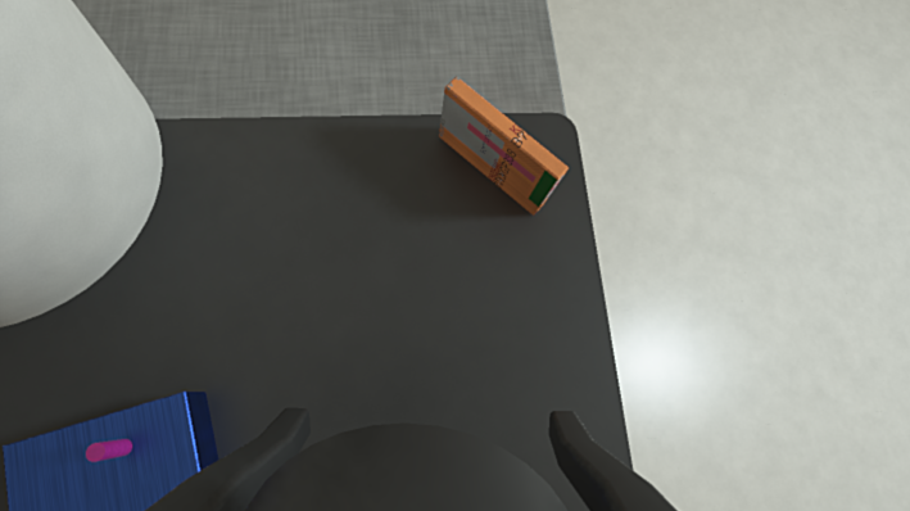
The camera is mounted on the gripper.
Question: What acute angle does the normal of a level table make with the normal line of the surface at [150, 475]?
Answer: 0°.

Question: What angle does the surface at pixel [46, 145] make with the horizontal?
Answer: 88°.

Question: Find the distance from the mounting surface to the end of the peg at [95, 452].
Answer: 1.9 centimetres.

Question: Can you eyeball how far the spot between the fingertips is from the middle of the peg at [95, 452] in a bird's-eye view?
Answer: 12.8 centimetres.

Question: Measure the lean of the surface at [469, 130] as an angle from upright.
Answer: 0°.

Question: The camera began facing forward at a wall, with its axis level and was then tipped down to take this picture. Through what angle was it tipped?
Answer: 72°.

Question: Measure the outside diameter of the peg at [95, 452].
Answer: 0.7 centimetres.

